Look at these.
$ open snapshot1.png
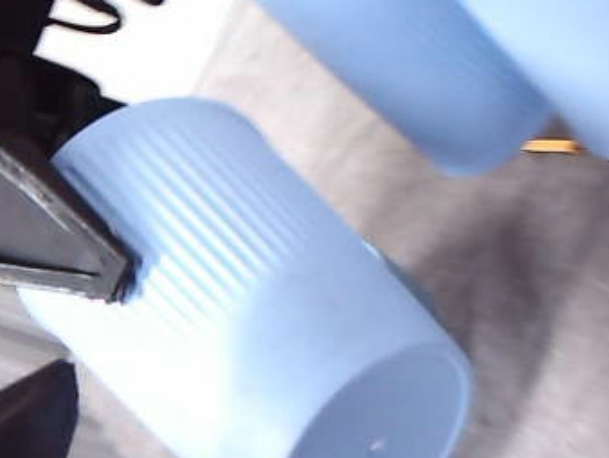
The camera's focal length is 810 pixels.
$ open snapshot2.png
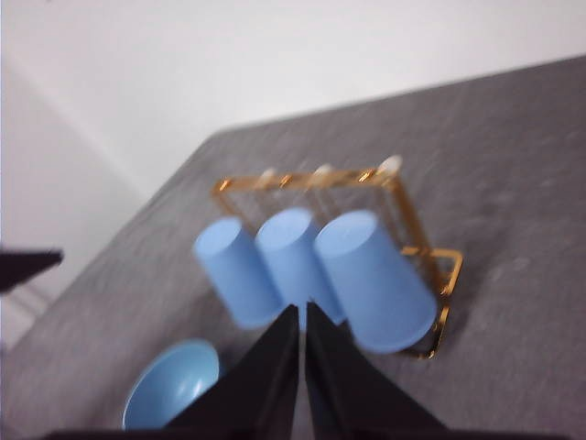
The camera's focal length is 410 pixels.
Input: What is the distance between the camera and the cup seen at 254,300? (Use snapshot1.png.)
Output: ~0.217 meters
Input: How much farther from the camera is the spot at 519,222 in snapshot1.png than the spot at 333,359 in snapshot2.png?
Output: 0.259 meters
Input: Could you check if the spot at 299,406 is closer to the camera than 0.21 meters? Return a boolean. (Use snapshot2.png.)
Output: false
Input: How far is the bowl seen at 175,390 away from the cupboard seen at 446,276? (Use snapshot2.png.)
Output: ~0.334 meters
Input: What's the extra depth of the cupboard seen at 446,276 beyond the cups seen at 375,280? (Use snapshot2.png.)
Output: ~0.109 meters
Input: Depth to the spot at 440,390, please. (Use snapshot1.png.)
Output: ~0.233 meters
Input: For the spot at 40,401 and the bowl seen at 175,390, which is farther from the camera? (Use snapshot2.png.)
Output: the spot at 40,401
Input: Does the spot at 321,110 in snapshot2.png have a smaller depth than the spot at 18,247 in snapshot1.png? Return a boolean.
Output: false
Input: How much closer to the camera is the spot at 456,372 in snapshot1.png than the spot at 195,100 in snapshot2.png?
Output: 0.811 meters
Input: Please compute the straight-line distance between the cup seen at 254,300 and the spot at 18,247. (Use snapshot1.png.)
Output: ~0.068 meters
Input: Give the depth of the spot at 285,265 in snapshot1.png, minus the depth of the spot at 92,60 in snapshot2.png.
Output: -0.876 meters
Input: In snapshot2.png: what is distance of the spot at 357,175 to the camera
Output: ~0.343 meters
